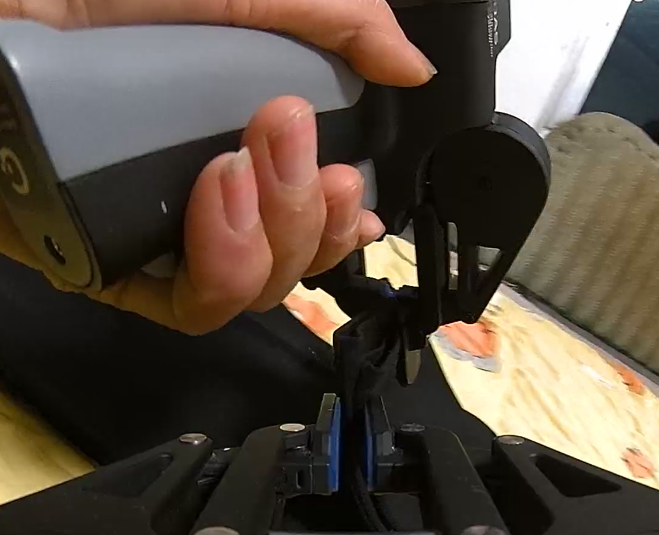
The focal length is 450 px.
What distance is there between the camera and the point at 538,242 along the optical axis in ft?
3.638

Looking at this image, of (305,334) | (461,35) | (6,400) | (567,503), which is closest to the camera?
(567,503)

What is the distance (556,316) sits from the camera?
1132 mm

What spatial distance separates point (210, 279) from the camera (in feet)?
0.311

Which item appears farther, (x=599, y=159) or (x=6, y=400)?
(x=599, y=159)

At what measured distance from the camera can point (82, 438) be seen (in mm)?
168

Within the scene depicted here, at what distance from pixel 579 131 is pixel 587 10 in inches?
15.29

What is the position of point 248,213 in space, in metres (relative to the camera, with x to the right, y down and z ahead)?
(-0.017, -0.011, 0.093)

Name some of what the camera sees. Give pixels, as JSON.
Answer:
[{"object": "pants", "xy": [124, 354]}]

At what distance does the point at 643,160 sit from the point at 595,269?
338mm

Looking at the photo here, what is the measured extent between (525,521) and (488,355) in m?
0.465

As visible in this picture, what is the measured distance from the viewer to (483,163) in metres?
0.151

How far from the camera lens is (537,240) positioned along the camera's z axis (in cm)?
110.9

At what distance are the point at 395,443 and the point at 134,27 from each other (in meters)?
0.107

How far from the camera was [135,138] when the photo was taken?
7.6 centimetres

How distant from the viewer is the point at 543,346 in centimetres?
63.3

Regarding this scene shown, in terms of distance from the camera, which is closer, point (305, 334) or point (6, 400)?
point (6, 400)

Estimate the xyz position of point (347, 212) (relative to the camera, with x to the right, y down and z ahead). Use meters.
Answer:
(0.005, -0.015, 0.127)
